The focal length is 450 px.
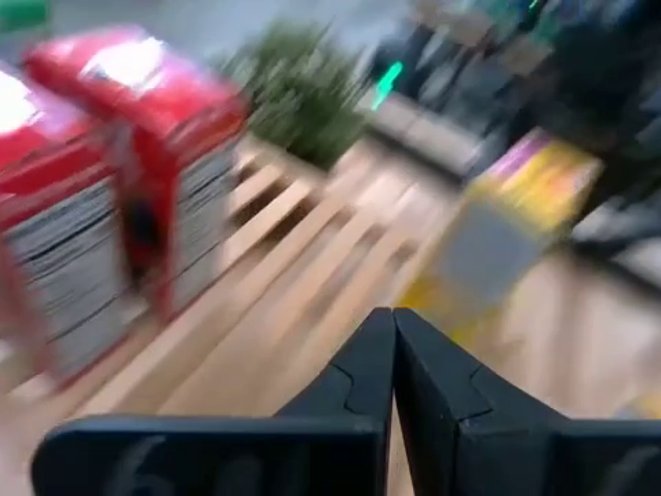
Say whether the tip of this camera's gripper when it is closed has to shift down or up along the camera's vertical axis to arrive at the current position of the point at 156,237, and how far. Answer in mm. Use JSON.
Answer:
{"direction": "up", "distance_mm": 24}

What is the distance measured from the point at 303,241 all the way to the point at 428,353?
0.805ft

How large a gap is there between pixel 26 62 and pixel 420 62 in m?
1.928

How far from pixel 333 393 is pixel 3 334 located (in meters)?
0.201

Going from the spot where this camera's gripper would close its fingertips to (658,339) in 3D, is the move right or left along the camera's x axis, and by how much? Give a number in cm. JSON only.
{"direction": "right", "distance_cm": 44.5}

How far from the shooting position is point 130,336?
23.2 cm

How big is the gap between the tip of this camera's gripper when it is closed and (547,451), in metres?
0.071

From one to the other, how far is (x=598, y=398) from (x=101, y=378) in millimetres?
516

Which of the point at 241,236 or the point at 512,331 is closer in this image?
the point at 241,236

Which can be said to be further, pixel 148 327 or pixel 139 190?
pixel 148 327

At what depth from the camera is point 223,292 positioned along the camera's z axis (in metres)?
0.272

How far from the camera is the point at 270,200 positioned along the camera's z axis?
34.9 centimetres

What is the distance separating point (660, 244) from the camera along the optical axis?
754 mm

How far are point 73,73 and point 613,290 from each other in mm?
725

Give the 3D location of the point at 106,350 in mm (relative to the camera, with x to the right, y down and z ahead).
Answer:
(-106, 49, 217)

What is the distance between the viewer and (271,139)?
1.427 feet

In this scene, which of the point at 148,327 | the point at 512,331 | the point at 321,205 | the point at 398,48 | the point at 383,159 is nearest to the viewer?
the point at 148,327

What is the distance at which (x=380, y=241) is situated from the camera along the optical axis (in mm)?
339

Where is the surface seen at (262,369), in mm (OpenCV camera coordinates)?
(-37, 66, 243)

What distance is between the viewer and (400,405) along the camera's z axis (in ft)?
0.297

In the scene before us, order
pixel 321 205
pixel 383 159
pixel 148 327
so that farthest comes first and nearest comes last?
pixel 383 159, pixel 321 205, pixel 148 327

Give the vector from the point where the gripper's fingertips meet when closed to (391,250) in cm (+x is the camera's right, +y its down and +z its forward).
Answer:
(3.0, -1.8, 22.6)

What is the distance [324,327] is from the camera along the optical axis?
0.272 m

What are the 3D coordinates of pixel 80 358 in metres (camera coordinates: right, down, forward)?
(-0.109, 0.049, 0.200)

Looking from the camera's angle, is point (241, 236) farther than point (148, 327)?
Yes

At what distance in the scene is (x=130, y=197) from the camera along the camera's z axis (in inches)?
7.10

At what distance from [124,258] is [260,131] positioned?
266mm
